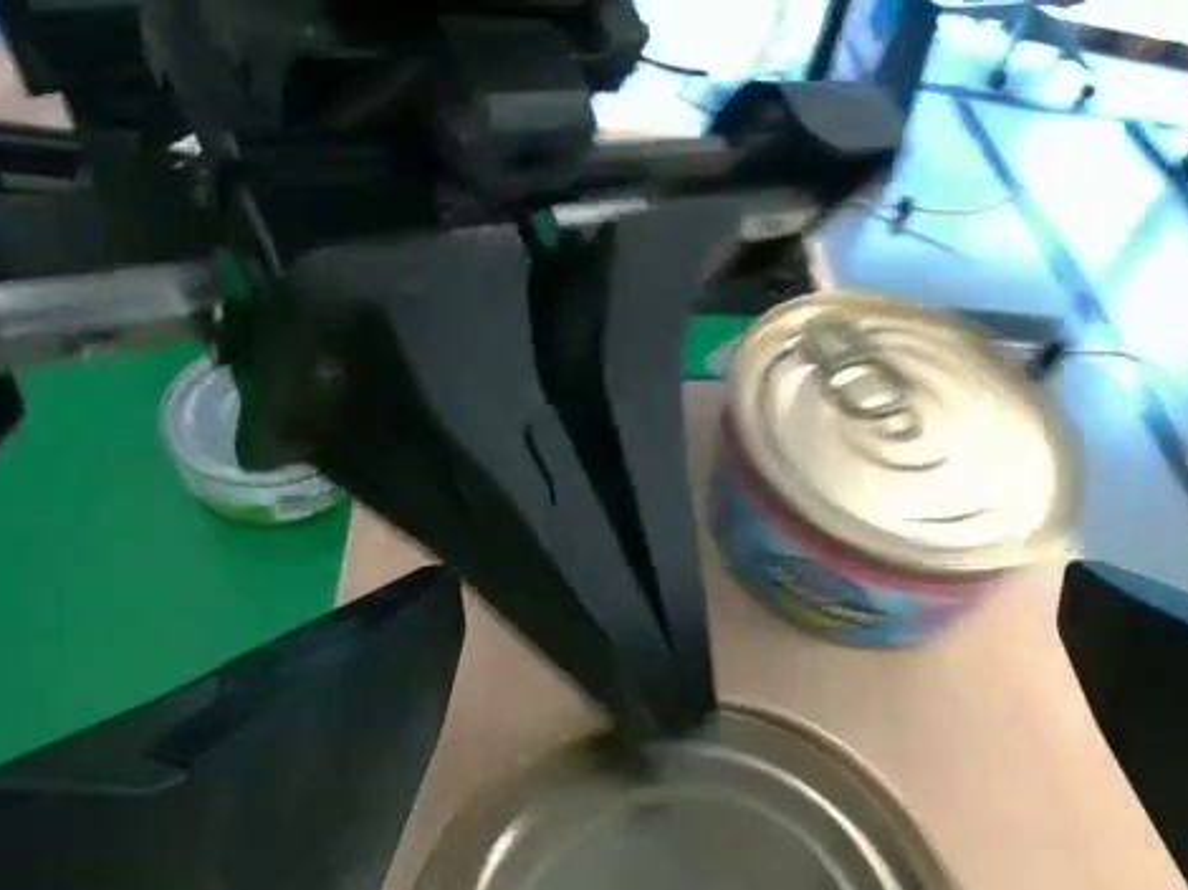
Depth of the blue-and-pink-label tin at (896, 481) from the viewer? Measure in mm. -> 182 millimetres.
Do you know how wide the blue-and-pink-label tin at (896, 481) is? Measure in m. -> 0.082 metres.
